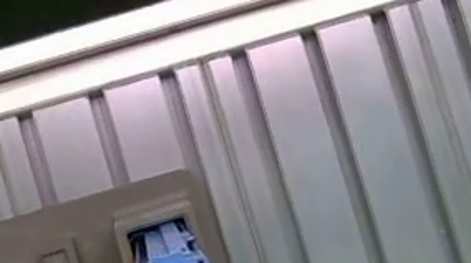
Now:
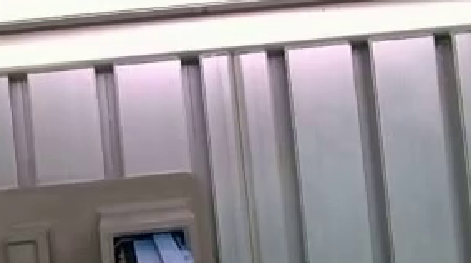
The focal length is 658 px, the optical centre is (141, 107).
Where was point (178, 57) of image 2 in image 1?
[156, 73]
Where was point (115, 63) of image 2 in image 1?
[104, 89]
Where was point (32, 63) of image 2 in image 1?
[34, 102]
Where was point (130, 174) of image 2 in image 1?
[134, 179]
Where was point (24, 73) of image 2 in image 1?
[29, 111]
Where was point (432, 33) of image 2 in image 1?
[368, 13]
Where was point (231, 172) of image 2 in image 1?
[219, 162]
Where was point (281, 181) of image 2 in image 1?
[263, 162]
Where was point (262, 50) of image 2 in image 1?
[226, 54]
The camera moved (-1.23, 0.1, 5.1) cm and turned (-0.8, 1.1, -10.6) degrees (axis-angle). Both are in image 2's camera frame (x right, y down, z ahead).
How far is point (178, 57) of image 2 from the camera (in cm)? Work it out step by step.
Same point in image 1: (156, 73)
Lens distortion: small
Corrected for the turn = (156, 73) rotated by (0.8, -1.1, 10.6) degrees = (150, 66)
Parallax in x = 150 − 178 = -28 px
Pixels from centre = 150 − 141 = 9 px
Depth = (focal length × move right − pixels from centre × move ahead) ÷ parallax = (658 × (-1.23) − 9 × 5.1) ÷ (-28) = (-809.34 − 45.9) ÷ (-28) = -855.24 ÷ (-28) = 30.5 cm
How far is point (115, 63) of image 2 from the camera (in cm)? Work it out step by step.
Same point in image 1: (104, 89)
Lens distortion: small
Corrected for the turn = (104, 89) rotated by (0.8, -1.1, 10.6) degrees = (96, 72)
Parallax in x = 96 − 115 = -19 px
Pixels from centre = 96 − 141 = -45 px
Depth = (focal length × move right − pixels from centre × move ahead) ÷ parallax = (658 × (-1.23) − (-45) × 5.1) ÷ (-19) = (-809.34 − (-229.5)) ÷ (-19) = -579.84 ÷ (-19) = 30.5 cm
